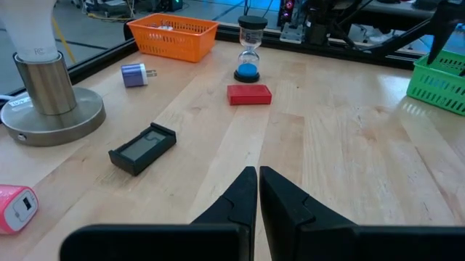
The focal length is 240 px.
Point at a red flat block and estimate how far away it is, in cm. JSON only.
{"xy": [249, 94], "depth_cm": 34.0}
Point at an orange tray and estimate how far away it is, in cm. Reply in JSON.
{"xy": [172, 36], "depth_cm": 42.7}
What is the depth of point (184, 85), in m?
0.380
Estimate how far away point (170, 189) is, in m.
0.218
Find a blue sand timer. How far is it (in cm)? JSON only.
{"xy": [248, 50], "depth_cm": 38.9}
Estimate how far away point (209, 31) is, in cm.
45.1
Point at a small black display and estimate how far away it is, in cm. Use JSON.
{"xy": [142, 149], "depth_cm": 23.9}
